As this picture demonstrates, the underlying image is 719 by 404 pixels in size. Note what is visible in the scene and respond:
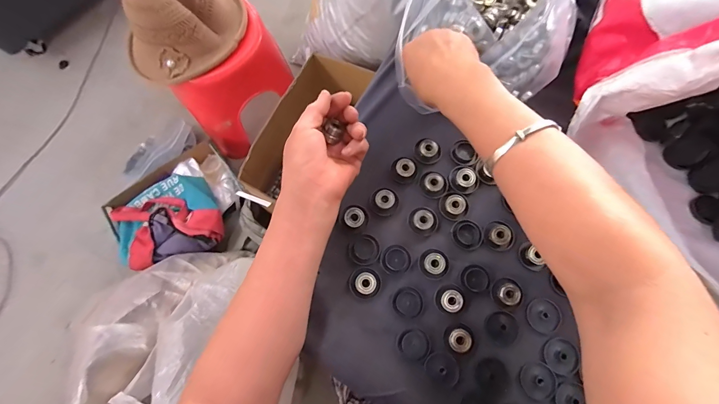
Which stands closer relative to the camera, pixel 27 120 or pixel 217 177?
pixel 217 177

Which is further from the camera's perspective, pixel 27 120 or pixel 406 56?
pixel 27 120

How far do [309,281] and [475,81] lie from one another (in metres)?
0.24

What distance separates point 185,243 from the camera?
759mm

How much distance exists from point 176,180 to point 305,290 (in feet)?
2.03

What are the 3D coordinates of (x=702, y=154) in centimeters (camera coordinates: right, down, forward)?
(37.3, -5.2, 36.0)

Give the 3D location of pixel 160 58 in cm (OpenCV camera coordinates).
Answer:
(-42.6, -30.6, 70.7)

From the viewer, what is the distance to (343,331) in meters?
0.34

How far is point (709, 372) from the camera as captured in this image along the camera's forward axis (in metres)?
0.16

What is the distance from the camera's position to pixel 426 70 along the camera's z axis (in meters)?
0.33

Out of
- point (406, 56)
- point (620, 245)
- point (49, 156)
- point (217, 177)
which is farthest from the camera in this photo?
point (49, 156)

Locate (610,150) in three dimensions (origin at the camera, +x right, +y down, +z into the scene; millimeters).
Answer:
(258, -53, 341)

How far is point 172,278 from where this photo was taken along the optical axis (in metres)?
0.66

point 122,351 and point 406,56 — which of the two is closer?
point 406,56

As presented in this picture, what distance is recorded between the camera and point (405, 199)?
0.38 metres

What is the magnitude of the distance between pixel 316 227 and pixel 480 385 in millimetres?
218

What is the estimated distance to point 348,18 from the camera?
0.70 meters

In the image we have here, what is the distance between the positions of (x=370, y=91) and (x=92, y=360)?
551mm

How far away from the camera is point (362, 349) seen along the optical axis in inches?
13.25

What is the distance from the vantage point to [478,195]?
38.0 centimetres

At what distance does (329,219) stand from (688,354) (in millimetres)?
256

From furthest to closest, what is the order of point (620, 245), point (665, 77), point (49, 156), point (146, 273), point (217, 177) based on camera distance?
point (49, 156), point (217, 177), point (146, 273), point (665, 77), point (620, 245)

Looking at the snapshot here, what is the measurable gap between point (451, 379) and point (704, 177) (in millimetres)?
362
